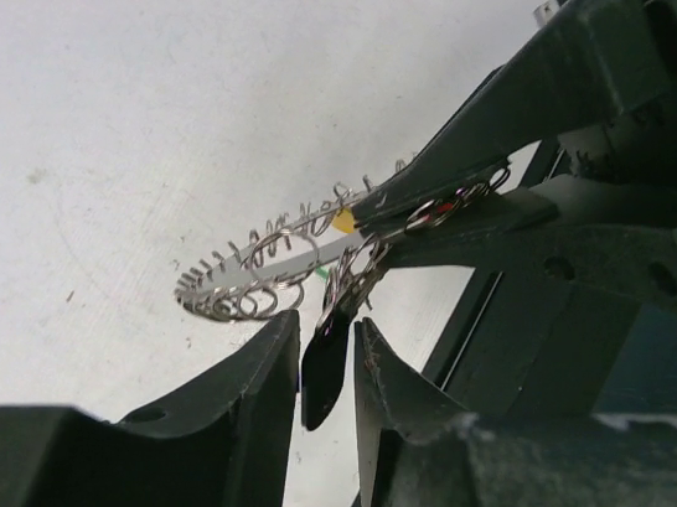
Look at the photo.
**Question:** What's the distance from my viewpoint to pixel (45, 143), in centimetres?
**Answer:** Depth: 50.7 cm.

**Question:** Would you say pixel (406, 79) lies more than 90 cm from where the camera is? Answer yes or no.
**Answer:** no

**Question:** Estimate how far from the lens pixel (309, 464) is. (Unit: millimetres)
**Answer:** I'd say 465 mm.

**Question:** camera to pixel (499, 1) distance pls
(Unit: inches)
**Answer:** Looks like 20.0 in.

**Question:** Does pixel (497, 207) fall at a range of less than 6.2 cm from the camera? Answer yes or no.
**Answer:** no

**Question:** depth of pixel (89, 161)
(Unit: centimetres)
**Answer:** Roughly 50.4 cm from the viewpoint.

